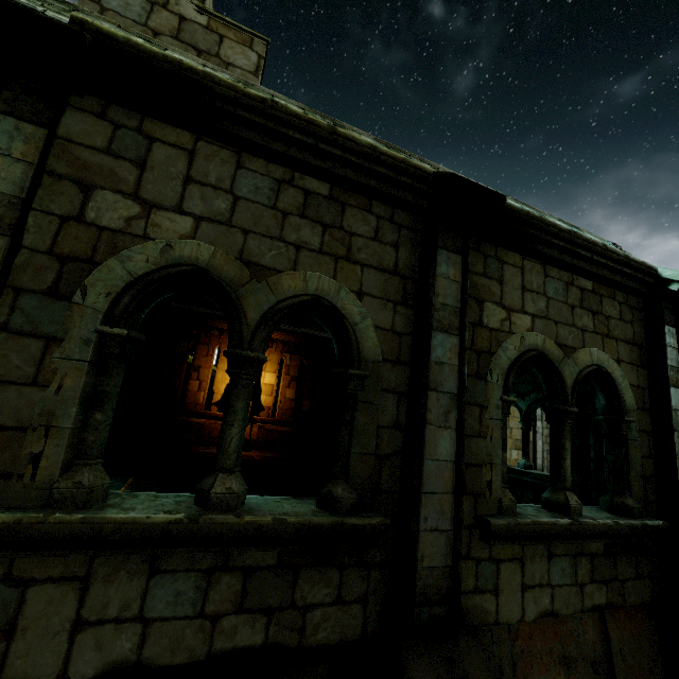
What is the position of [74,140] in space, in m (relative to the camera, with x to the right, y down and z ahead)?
(-1.99, -1.49, 2.55)

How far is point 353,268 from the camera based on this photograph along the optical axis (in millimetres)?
3279

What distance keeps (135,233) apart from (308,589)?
10.1ft

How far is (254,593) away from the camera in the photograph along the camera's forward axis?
2516 millimetres

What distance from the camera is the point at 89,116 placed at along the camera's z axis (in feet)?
8.60

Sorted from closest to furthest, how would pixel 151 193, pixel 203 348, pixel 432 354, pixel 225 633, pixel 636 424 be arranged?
1. pixel 225 633
2. pixel 151 193
3. pixel 432 354
4. pixel 636 424
5. pixel 203 348

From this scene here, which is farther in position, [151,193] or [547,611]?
[547,611]

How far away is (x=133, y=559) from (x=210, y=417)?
466 inches

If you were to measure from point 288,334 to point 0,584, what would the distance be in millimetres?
13062

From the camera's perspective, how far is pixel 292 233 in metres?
3.10

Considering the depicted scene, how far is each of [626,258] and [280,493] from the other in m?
7.24

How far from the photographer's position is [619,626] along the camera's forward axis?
3.82 metres

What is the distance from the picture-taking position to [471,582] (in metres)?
3.21

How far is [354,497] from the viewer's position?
2.85 m

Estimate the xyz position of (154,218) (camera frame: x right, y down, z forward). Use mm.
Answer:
(-1459, -957, 2676)

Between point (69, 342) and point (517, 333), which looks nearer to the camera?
point (69, 342)

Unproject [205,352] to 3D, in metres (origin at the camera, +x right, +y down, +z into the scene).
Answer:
(-5.48, 0.54, 13.85)

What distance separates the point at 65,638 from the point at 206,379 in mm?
12176

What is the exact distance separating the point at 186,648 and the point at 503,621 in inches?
113

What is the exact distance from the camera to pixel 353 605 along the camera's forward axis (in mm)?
2777

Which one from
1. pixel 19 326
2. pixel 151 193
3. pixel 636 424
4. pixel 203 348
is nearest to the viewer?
pixel 19 326

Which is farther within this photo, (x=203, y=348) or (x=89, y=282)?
(x=203, y=348)

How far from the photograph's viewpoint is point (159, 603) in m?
2.30
